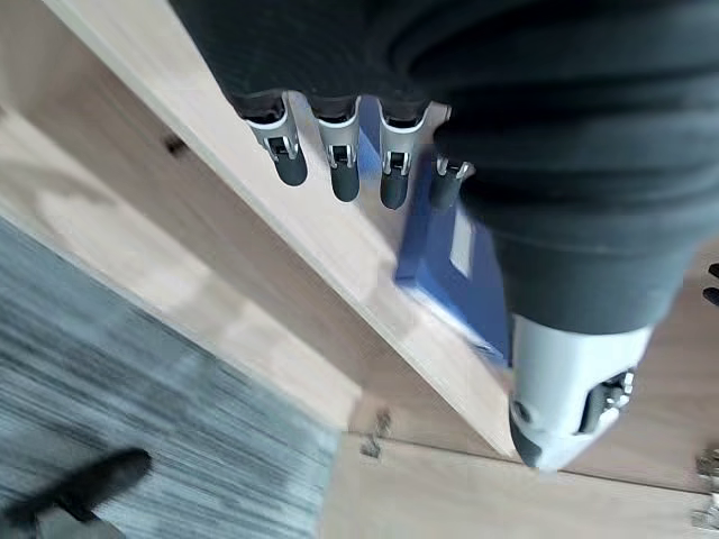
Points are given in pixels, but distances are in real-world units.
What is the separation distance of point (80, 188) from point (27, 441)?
1.148 ft

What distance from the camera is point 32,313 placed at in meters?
0.486

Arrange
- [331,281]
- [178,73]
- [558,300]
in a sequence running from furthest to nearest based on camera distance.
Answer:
[331,281]
[178,73]
[558,300]

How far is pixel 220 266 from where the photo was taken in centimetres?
62.6

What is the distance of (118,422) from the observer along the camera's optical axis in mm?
544

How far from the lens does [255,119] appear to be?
4.88 inches

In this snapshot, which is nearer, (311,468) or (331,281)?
(331,281)

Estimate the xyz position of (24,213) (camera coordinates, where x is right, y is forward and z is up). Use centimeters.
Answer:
(-43.5, 44.2, 9.6)

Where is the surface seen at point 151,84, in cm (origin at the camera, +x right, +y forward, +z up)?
(-14.0, 22.7, 13.3)

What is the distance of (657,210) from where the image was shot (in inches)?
1.94

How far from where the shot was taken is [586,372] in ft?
0.221

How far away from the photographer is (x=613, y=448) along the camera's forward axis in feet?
1.679

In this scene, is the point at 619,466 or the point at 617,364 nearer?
the point at 617,364

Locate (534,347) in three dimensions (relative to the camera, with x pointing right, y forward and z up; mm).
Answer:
(34, 71, -12)

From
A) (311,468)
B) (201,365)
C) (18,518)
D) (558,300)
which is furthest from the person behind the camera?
(311,468)

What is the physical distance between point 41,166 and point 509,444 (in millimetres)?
782

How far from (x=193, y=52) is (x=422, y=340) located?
344mm

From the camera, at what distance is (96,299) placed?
543 millimetres

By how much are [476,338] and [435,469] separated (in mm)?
302

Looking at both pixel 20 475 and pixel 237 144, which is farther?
pixel 20 475

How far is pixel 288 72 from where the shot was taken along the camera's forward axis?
0.075 metres

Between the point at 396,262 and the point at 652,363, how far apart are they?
1.501 feet

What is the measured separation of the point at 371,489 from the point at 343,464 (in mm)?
92
